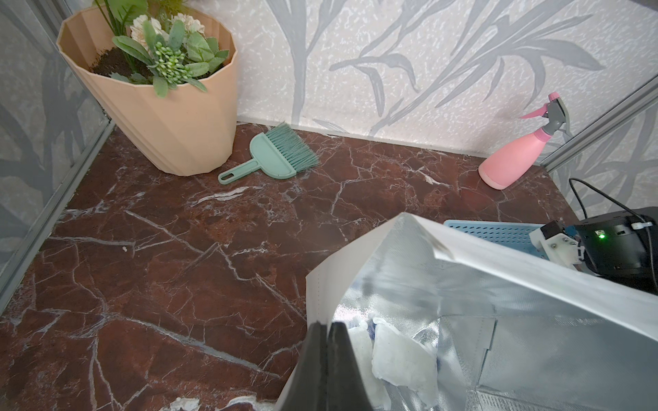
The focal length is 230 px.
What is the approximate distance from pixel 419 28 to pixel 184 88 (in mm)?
421

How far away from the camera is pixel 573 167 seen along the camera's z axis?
0.69m

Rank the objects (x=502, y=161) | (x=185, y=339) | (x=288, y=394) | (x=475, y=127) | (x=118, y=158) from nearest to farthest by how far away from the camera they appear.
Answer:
(x=288, y=394) → (x=185, y=339) → (x=118, y=158) → (x=502, y=161) → (x=475, y=127)

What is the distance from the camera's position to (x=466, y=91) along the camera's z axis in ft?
1.79

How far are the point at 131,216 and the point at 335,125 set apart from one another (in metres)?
0.45

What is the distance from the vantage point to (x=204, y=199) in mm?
402

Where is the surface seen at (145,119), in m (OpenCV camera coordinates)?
(-0.231, -0.100, 0.291)

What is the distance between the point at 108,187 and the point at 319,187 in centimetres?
35.4

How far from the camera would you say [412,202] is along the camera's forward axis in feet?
1.68

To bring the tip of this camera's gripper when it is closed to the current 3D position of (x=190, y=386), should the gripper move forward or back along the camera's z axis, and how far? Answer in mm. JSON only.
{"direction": "forward", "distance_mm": 181}

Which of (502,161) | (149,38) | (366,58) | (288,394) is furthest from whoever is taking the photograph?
(502,161)

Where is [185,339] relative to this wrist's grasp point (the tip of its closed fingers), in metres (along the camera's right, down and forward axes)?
(-0.184, 0.114, 0.203)

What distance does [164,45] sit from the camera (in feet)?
0.83

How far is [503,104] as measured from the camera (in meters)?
0.58

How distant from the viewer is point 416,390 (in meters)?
0.27

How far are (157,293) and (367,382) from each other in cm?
29.3

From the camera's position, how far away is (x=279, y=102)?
1.750ft

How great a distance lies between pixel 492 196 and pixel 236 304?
627mm

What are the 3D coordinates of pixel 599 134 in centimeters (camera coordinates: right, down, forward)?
(75.0, -17.9, 63.3)

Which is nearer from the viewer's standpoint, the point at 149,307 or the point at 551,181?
the point at 149,307

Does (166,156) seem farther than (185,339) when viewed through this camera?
Yes

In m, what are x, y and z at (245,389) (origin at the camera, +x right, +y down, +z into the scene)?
(-0.103, 0.216, 0.286)

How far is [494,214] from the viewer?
55.3cm

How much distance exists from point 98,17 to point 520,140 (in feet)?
2.62

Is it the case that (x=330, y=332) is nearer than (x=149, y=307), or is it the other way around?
(x=330, y=332)

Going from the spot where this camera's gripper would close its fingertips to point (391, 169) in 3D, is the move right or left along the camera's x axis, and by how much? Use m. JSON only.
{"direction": "right", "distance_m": 0.153}

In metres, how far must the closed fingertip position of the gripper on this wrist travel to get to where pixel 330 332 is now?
0.01
